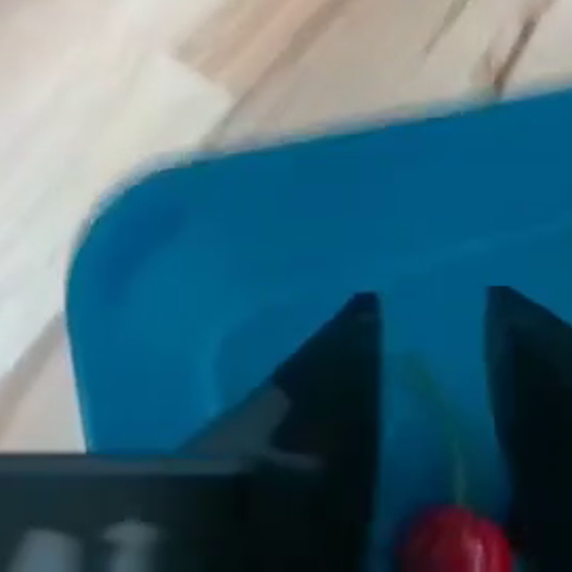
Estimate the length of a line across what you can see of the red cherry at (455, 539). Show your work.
Actual size ≈ 2.0 cm
Edge pixels: (404, 539), (505, 539)
Size in the image = 505 − 404 = 101 px
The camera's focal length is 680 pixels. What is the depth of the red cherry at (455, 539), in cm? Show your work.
Distance = focal length × actual size ÷ size in the image = 680 × 2.0 ÷ 101 = 13.5 cm
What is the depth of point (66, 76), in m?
0.173
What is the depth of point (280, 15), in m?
0.185
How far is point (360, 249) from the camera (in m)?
0.149
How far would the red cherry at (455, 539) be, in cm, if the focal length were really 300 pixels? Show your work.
Distance = focal length × actual size ÷ size in the image = 300 × 2.0 ÷ 101 = 5.9 cm
